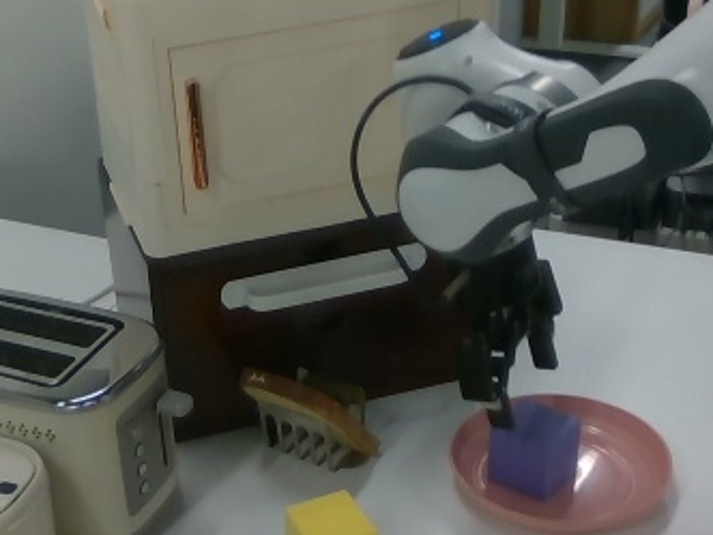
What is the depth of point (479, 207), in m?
0.899
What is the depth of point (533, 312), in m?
1.138
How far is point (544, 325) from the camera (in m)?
1.165
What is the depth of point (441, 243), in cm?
94.1
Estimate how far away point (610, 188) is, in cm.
82.2
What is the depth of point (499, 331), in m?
1.111
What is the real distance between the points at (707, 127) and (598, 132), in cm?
6.5
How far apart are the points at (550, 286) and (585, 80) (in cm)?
26.4
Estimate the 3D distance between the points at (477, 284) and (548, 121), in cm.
27.2
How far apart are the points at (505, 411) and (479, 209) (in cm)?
29.0
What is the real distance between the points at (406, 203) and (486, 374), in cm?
22.1
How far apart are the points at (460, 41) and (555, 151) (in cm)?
18.8
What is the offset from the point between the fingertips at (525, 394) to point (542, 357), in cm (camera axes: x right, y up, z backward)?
2.1, 3.3, -2.2
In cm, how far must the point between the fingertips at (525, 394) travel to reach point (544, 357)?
4.5
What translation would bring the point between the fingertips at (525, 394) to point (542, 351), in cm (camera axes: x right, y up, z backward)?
2.0, 3.9, -1.7
